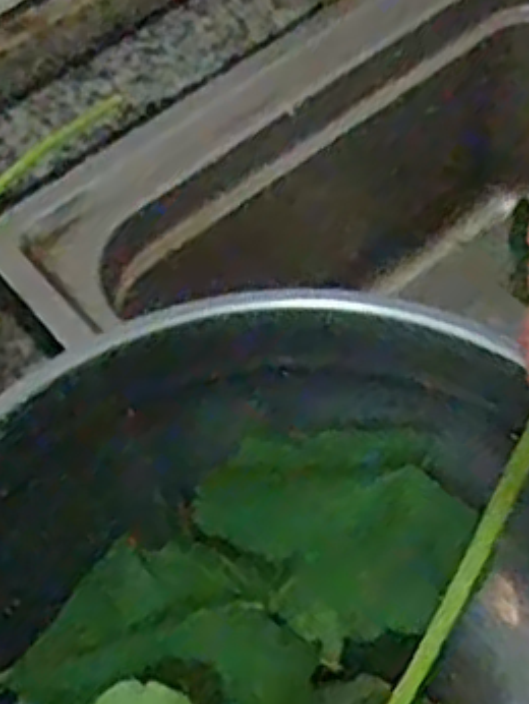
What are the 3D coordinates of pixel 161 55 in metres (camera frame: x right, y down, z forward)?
(-0.065, -0.187, 0.758)

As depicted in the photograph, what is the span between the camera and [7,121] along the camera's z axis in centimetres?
72.3

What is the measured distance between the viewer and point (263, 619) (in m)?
0.510

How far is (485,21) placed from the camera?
0.862 meters

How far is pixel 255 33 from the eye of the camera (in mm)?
776

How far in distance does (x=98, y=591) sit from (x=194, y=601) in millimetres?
40

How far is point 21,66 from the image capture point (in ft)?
2.385

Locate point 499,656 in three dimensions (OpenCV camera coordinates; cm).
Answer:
(9.9, 12.8, 51.3)

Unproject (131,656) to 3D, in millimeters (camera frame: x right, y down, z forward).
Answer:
(-54, 123, 495)

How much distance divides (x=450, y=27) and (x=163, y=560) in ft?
1.689

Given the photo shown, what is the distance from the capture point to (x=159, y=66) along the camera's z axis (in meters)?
0.753

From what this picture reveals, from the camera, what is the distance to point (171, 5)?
777mm

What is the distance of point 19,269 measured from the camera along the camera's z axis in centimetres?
65.3

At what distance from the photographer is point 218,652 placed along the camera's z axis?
0.501 meters
